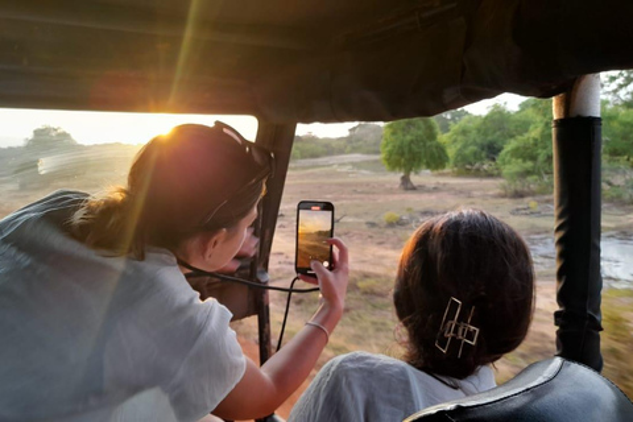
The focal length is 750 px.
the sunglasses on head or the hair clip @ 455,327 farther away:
The sunglasses on head.
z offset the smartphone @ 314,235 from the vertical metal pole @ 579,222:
0.27 meters.
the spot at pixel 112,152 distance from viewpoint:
1.71 meters.
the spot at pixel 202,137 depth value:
1.13 meters.
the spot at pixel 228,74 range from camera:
1.77 meters.
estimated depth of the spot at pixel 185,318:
1.01 meters.
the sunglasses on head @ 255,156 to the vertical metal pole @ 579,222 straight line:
0.55 meters.
